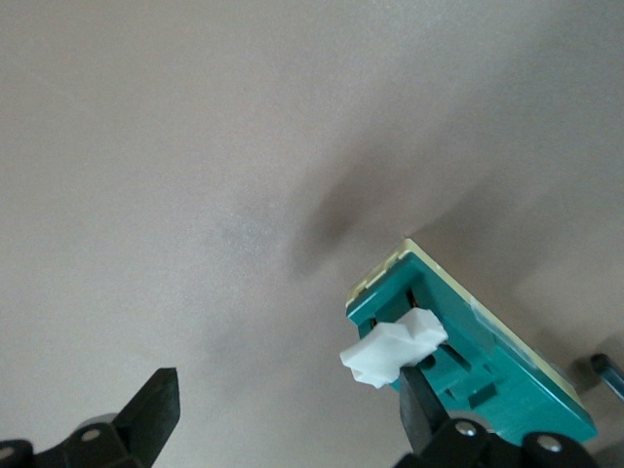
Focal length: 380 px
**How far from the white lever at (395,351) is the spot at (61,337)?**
Around 23.4cm.

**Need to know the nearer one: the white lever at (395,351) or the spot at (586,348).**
The white lever at (395,351) is the nearer one.

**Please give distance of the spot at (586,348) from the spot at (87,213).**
About 27.6cm.

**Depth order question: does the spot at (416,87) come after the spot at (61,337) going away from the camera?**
Nope.

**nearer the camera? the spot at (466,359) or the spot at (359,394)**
The spot at (466,359) sits closer.

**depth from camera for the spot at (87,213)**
It's 21.5cm away.

